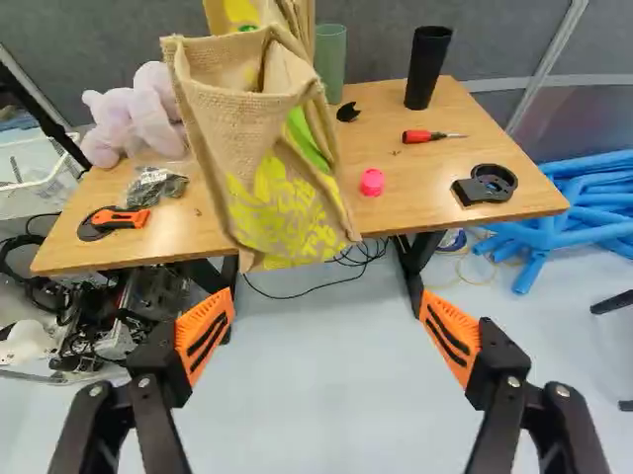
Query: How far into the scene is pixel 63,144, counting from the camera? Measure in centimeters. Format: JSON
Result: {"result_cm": 58.0}
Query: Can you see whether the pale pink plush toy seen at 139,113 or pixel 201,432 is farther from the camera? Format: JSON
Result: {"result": "pixel 201,432"}
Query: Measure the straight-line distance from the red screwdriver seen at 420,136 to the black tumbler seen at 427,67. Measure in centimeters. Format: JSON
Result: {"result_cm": 18.4}
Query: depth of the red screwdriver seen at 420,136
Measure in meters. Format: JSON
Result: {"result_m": 0.571}
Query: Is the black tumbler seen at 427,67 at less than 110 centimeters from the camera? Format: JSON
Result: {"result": true}
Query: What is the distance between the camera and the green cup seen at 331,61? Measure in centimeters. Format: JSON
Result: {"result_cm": 61.1}
